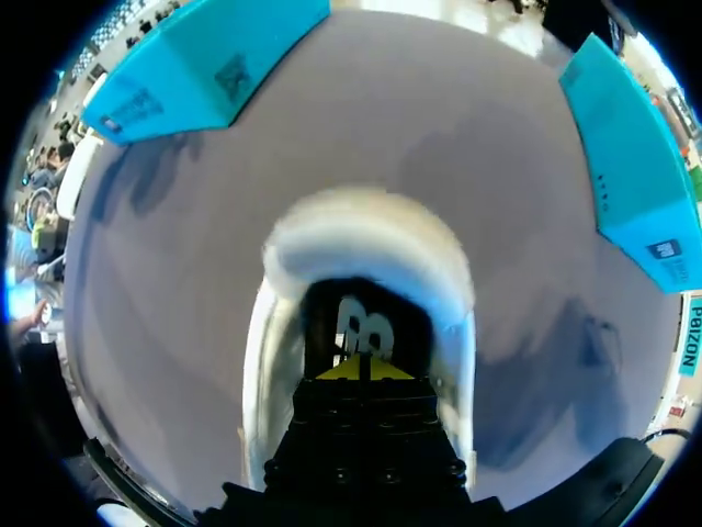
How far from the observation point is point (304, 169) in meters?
0.165

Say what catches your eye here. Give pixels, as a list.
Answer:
- heel collar [368, 235]
- dark insole [357, 323]

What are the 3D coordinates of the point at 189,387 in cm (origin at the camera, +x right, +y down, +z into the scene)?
(-16.8, 11.1, 14.9)

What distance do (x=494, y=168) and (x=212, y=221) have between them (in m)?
0.246

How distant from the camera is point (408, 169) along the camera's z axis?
0.163 meters

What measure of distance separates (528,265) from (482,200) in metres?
0.065

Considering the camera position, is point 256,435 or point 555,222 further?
point 555,222

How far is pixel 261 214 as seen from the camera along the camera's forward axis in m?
0.162

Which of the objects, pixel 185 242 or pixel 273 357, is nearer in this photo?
pixel 273 357

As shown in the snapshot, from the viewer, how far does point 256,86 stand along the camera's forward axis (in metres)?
0.174

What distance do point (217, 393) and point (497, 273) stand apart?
0.822 feet

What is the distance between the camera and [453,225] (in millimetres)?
159

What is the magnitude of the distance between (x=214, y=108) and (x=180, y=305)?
188mm

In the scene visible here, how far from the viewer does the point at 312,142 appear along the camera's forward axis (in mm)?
168

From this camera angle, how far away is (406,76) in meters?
0.174

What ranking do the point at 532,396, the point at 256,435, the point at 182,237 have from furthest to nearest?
the point at 182,237
the point at 532,396
the point at 256,435

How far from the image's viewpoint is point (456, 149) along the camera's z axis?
165 millimetres

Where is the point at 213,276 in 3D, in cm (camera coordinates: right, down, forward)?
(-12.5, 0.5, 15.9)
